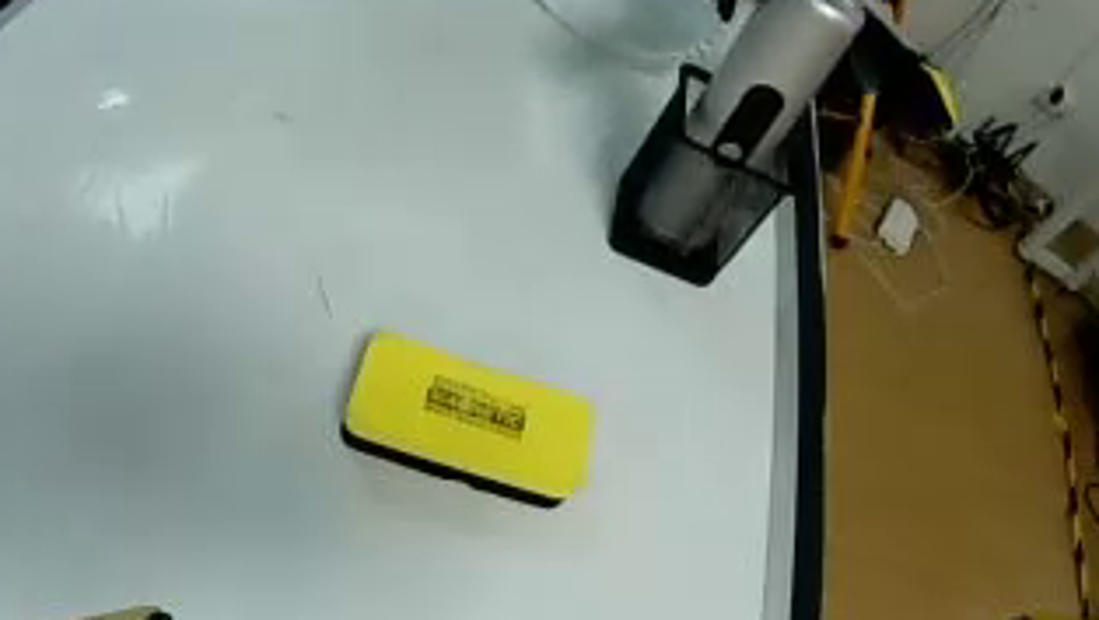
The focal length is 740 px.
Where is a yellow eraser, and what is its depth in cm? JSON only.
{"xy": [446, 415], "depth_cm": 31.8}
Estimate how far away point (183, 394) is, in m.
0.294
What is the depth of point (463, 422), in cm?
31.9
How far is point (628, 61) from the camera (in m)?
0.569
